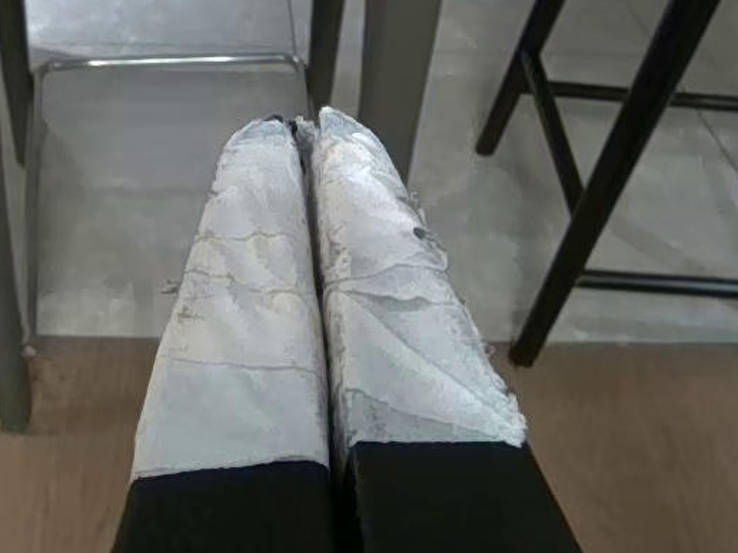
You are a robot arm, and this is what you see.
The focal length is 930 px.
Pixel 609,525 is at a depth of 37.6 inches.
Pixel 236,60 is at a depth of 54.9 inches.
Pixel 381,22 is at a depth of 26.1 inches.
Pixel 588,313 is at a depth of 45.0 inches.
